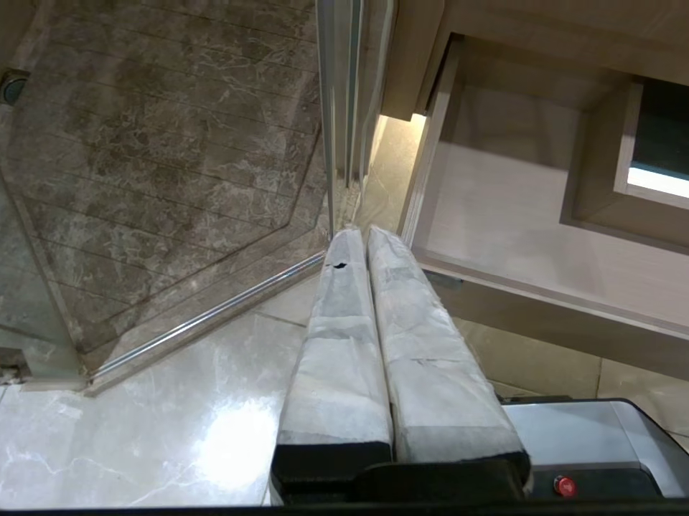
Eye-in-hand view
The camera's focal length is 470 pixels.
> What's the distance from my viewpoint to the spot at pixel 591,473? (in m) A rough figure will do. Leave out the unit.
0.67
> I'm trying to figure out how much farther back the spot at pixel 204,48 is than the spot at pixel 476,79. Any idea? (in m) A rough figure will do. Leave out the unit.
0.27
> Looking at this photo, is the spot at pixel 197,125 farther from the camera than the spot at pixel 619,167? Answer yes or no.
Yes.
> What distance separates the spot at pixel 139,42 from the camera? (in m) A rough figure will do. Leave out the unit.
1.05
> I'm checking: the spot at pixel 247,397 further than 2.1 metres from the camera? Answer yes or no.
No.
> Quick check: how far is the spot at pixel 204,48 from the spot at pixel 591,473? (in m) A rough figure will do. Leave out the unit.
1.09
